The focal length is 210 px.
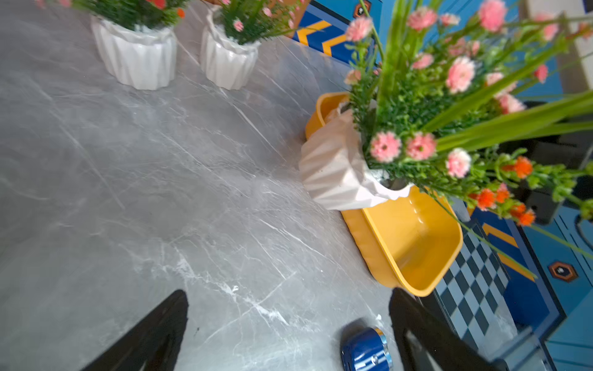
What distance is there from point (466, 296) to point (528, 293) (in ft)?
1.131

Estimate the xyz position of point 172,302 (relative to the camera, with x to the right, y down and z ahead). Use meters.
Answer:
(-0.046, 0.044, 0.081)

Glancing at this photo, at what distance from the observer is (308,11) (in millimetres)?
509

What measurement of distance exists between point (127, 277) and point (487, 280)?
26.81 inches

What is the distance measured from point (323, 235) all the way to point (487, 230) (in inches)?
25.29

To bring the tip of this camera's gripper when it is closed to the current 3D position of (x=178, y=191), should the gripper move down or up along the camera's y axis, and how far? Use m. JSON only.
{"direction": "up", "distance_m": 0.039}

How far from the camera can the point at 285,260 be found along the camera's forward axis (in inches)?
12.04

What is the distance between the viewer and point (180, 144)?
0.296m

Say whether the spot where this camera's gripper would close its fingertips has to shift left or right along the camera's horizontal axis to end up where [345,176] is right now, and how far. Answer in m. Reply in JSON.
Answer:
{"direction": "right", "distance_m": 0.045}

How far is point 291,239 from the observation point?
0.322m

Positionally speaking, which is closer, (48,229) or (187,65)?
(48,229)

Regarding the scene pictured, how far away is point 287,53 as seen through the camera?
1.616 ft

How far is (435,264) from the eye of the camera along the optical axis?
1.243 feet

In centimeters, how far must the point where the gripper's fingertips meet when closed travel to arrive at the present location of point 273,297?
20.9

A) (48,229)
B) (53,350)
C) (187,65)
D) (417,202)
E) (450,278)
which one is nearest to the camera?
(53,350)

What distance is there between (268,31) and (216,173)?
0.213 metres

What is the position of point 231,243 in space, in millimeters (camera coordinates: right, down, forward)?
(-79, 77, 280)

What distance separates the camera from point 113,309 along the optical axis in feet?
0.676

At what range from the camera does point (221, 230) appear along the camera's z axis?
11.01 inches

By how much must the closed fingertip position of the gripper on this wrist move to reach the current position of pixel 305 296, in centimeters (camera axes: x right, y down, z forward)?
(2.2, 10.4, 20.5)

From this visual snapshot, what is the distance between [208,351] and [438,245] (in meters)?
0.452

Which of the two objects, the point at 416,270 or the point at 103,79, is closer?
the point at 103,79

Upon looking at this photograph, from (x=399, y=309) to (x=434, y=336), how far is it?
2.1 centimetres

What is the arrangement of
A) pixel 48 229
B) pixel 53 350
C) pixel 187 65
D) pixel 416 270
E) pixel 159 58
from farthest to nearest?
pixel 416 270, pixel 187 65, pixel 159 58, pixel 48 229, pixel 53 350

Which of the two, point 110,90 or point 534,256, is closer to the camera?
point 110,90

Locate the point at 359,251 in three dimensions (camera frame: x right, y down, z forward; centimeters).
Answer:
(12.6, 11.8, 37.6)

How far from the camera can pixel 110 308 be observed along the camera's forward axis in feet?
0.672
